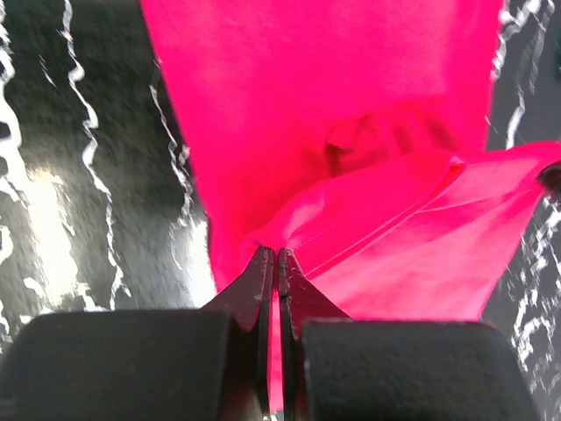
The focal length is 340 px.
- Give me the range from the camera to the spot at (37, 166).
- 17.5 cm.
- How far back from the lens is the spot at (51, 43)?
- The camera is 16.4 cm from the spot at (51, 43).
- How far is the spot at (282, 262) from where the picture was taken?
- Its depth is about 12.4 cm.
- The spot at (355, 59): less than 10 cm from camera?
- no
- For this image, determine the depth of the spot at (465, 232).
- Roughly 22.3 cm.
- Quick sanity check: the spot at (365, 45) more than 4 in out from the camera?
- yes
